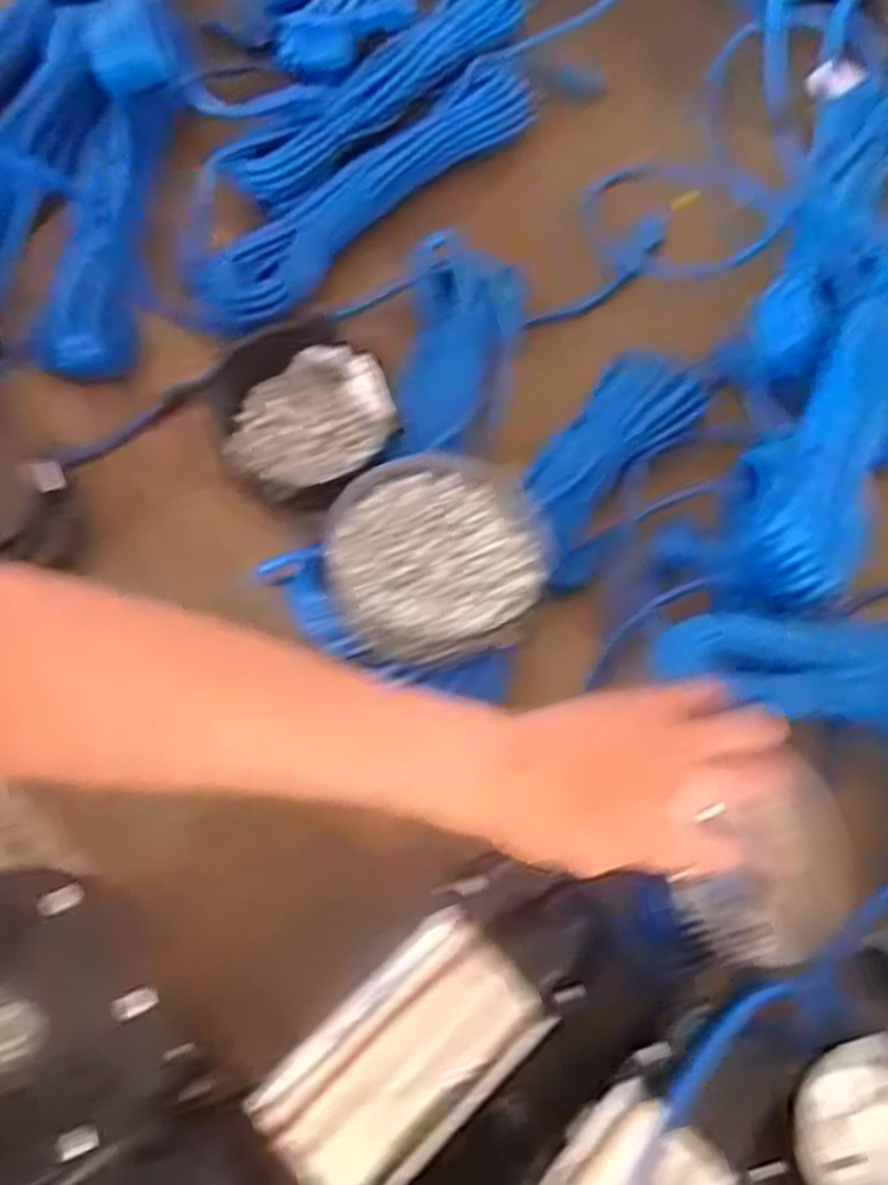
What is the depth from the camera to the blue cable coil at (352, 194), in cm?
87.3
